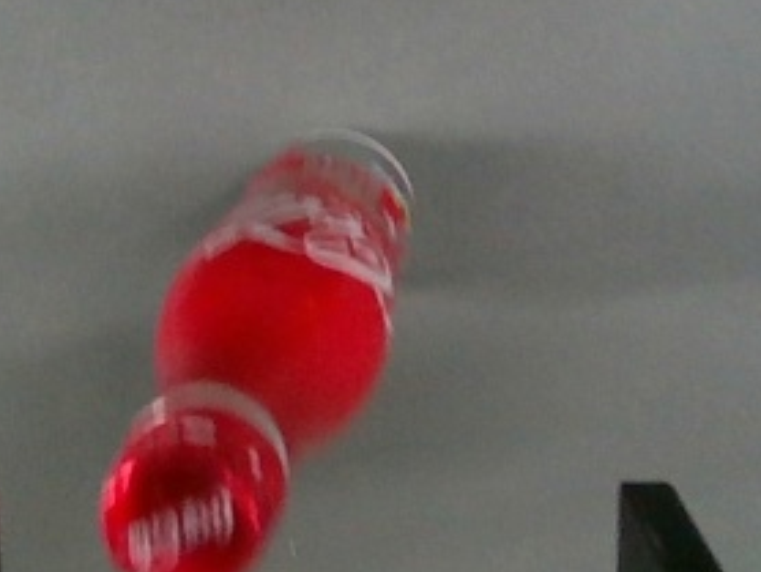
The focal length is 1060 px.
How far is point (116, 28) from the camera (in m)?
0.326
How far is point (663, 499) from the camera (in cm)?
13.1
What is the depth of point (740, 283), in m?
0.324
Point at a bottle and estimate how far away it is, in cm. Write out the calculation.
Pixel: (275, 329)
Edges: (157, 331), (365, 399)
Span in pixels = √((365 − 157)² + (399 − 331)²) = 219 px
Real span ≈ 4.5 cm
Distance from the camera = focal length × real span ÷ span in pixels = 1060 × 4.5 ÷ 219 = 21.8 cm
